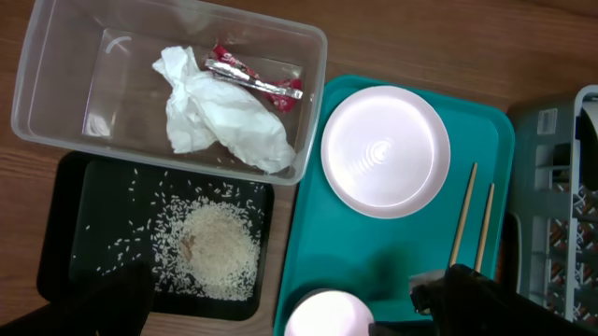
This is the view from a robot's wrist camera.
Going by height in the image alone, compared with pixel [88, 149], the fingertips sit lower.
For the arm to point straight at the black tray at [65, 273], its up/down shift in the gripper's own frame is 228 mm down.
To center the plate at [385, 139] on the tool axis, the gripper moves 123 mm right and 85 mm down.
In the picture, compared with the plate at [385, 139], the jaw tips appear lower.
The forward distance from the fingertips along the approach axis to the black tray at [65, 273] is 224 mm.
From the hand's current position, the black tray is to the left.
